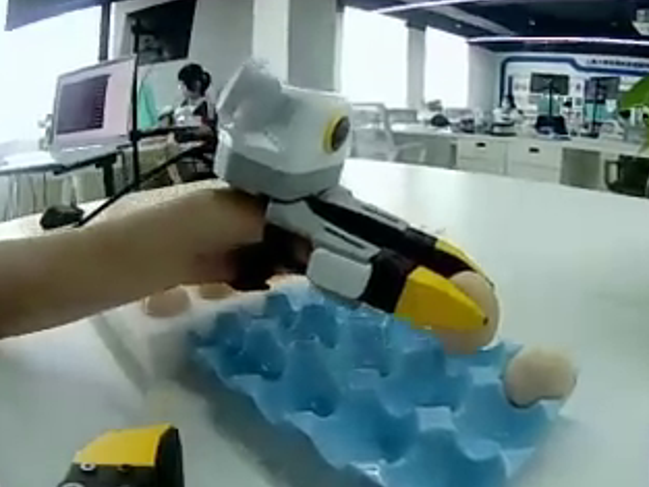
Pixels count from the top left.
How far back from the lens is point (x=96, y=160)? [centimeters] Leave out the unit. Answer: 99.2
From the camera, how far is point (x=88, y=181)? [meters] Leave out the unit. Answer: 2.024
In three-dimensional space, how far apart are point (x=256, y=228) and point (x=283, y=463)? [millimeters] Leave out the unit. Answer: 138
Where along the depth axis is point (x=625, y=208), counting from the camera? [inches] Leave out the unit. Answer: 28.7
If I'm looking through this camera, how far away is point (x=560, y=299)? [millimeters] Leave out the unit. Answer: 387
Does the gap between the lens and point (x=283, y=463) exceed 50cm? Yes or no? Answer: no
